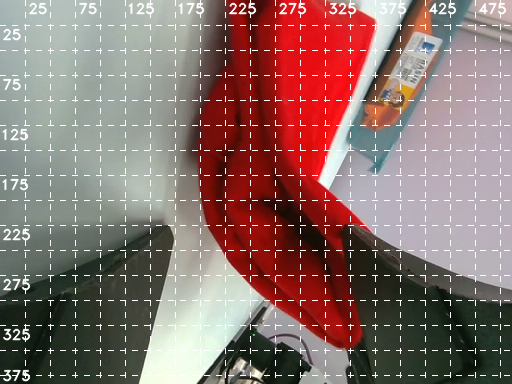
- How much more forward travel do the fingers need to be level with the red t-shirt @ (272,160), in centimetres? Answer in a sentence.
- The red t-shirt @ (272,160) is 1.3 cm ahead.
